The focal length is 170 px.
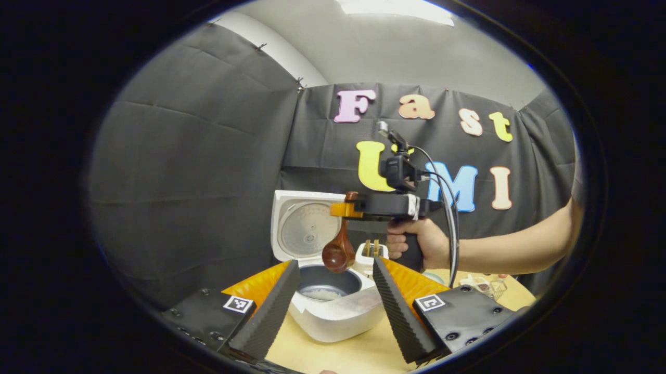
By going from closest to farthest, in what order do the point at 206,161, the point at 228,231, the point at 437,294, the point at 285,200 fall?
the point at 437,294
the point at 285,200
the point at 206,161
the point at 228,231

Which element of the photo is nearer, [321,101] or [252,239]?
[252,239]

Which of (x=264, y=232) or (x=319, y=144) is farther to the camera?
(x=319, y=144)

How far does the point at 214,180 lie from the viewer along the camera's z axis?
66.6 cm

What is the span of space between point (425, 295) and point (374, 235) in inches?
36.51

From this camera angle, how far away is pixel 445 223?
82.4cm

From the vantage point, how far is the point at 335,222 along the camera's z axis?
53.3 centimetres

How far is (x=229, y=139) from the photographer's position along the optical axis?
0.716 meters

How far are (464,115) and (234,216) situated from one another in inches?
65.90

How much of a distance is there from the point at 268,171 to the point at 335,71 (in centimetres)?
247.0

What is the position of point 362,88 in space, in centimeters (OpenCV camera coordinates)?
(22.0, -91.1, 107.2)

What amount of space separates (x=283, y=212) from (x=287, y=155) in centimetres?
79.8

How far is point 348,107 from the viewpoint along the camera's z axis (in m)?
1.073

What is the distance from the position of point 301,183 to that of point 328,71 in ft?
8.220

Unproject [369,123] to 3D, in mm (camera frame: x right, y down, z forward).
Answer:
(237, -510, 1021)

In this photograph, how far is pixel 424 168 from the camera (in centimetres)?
89.6

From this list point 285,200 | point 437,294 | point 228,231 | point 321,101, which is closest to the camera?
point 437,294

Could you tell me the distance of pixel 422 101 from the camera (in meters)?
0.912

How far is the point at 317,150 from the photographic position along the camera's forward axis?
3.529ft

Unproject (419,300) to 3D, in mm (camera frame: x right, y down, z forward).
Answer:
(48, 71, 64)

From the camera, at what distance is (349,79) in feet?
7.504

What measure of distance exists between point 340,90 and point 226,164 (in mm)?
1055

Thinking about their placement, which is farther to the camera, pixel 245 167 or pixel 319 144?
pixel 319 144
